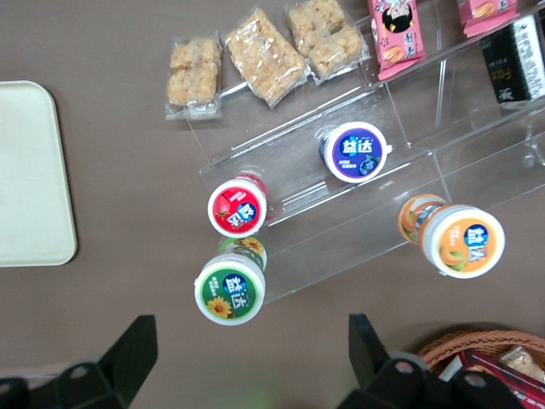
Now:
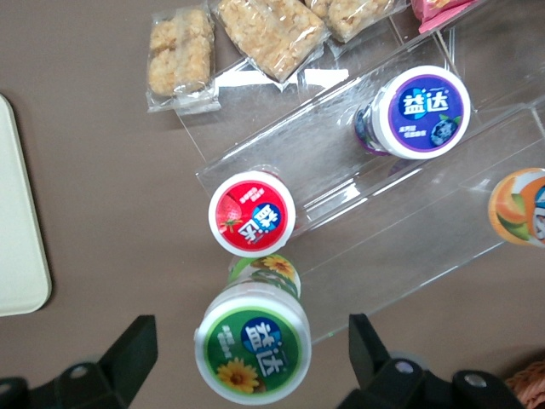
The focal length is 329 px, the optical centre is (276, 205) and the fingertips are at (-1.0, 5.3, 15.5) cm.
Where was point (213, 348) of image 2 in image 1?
[205, 289]
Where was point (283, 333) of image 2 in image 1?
[247, 284]
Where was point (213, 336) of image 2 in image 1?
[206, 282]
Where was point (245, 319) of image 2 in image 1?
[226, 274]
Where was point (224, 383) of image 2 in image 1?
[210, 311]
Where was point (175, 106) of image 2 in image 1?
[187, 116]
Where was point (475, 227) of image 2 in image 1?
[389, 230]
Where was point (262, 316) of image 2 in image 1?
[236, 273]
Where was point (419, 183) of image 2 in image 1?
[353, 197]
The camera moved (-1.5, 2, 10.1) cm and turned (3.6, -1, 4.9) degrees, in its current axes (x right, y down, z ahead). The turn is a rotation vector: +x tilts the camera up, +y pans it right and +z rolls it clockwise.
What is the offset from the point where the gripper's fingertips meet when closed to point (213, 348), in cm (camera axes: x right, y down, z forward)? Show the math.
Match in image 1: (205, 289)
Lens distortion: small
Without the rotation = (205, 289) rotated by (-3.6, 1, -4.9) degrees = (218, 317)
Parallax in y = 317 - 348 = -31 px
Pixels from centre = 317 - 205 = 112 px
Depth = (focal length × move down - pixels from centre × move ahead) / parallax = (329 × 2 - 112 × 10.1) / (-31) = (658 - 1131.2) / (-31) = -473.2 / (-31) = 15.3 cm
Right of the camera = (x - centre x) × depth / focal length = (213 - 276) × 15.3 / 329 = -2.9 cm
Down from the camera = (y - centre y) × depth / focal length = (348 - 205) × 15.3 / 329 = 6.7 cm
Offset = (right, down, depth) - fingertips = (-2.9, 6.7, 15.3) - (-1.0, 5.3, 15.5) = (-1.9, 1.4, -0.2) cm
Between the fingers? maybe
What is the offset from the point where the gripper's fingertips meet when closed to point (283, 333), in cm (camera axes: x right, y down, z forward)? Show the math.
Match in image 1: (247, 284)
Lens distortion: small
Without the rotation = (247, 284) rotated by (-3.6, 1, -4.9) degrees = (260, 308)
Parallax in y = 308 - 333 = -25 px
Pixels from centre = 308 - 205 = 103 px
Depth = (focal length × move down - pixels from centre × move ahead) / parallax = (329 × 2 - 103 × 10.1) / (-25) = (658 - 1040.3) / (-25) = -382.3 / (-25) = 15.3 cm
Right of the camera = (x - centre x) × depth / focal length = (283 - 276) × 15.3 / 329 = 0.3 cm
Down from the camera = (y - centre y) × depth / focal length = (333 - 205) × 15.3 / 329 = 6.0 cm
Offset = (right, down, depth) - fingertips = (0.3, 6.0, 15.3) - (-1.0, 5.3, 15.5) = (1.3, 0.7, -0.2) cm
Between the fingers? yes
